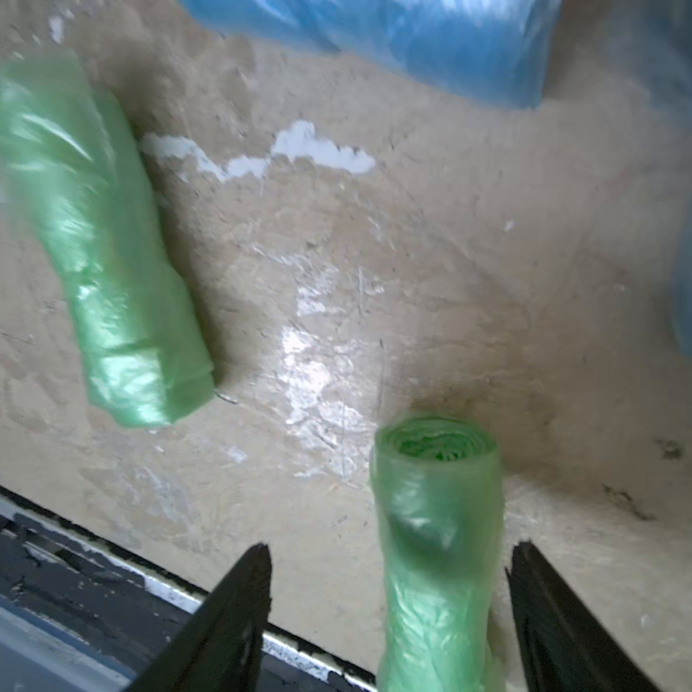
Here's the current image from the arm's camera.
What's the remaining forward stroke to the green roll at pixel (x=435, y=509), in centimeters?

1.3 centimeters

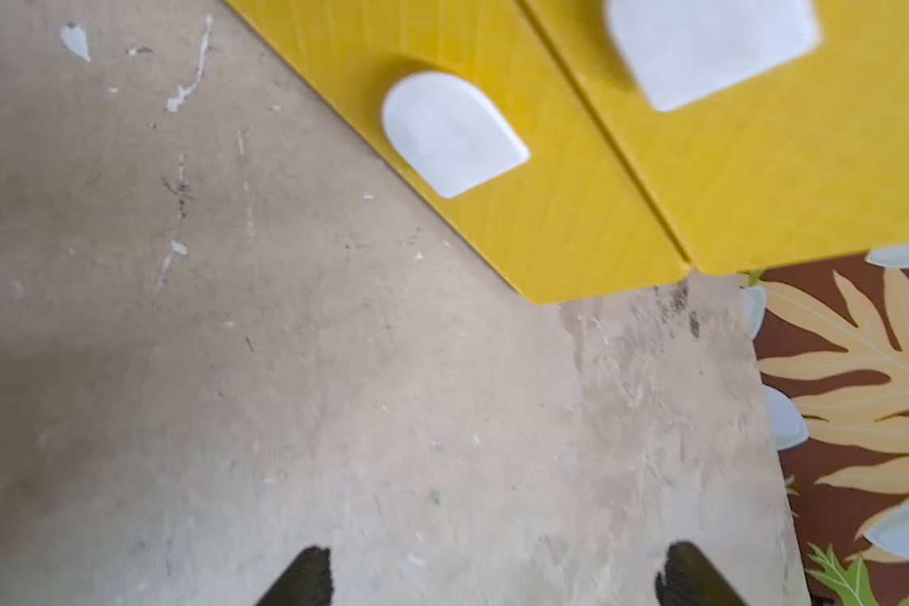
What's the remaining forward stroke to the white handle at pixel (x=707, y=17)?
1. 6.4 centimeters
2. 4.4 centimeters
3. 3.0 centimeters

2. 4.4 centimeters

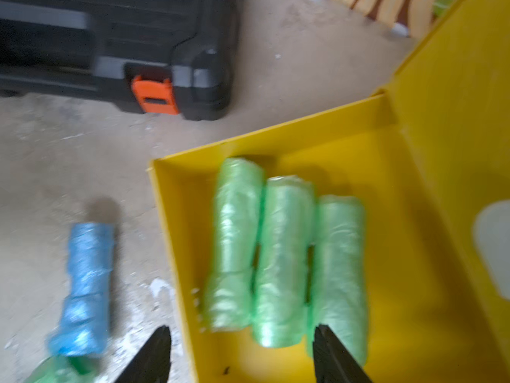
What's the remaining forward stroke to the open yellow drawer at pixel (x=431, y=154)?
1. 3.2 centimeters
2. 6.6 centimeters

2. 6.6 centimeters

